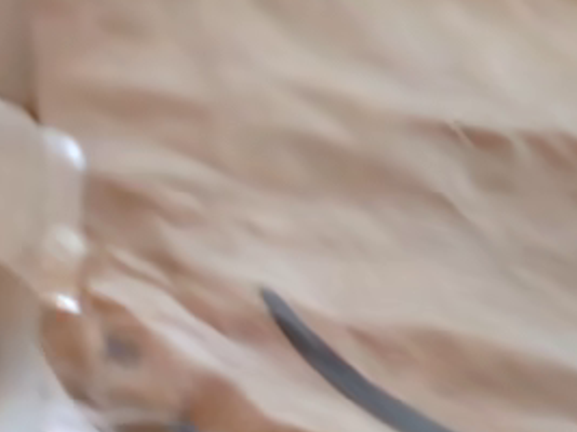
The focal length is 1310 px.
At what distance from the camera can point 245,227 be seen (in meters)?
0.488

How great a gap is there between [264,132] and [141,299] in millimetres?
156

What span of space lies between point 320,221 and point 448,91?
0.376 ft

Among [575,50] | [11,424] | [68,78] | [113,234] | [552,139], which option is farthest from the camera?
[11,424]

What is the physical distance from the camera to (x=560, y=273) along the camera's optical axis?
0.439 metres

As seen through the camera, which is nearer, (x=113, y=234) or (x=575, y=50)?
(x=575, y=50)

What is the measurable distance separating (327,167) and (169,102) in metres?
0.056

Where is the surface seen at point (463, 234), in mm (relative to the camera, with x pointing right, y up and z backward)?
(58, -6, -438)

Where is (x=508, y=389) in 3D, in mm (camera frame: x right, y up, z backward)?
(86, -68, -520)

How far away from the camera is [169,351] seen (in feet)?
1.916

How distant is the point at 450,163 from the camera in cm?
40.4

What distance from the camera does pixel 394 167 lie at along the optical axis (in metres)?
0.418

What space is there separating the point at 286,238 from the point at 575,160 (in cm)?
13.5

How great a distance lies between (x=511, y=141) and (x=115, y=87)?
13.3 cm

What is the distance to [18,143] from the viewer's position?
49.8 cm

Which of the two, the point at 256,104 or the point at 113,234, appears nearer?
the point at 256,104

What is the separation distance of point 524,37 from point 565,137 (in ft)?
0.176

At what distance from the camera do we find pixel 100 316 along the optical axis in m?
0.579

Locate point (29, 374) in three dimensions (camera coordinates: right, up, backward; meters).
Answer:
(-0.128, -0.078, -0.649)

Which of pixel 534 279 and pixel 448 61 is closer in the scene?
pixel 448 61

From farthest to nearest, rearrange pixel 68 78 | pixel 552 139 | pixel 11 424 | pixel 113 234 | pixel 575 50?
pixel 11 424 → pixel 113 234 → pixel 68 78 → pixel 552 139 → pixel 575 50

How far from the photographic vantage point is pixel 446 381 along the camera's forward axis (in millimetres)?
531

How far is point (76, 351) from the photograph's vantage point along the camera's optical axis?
23.88 inches
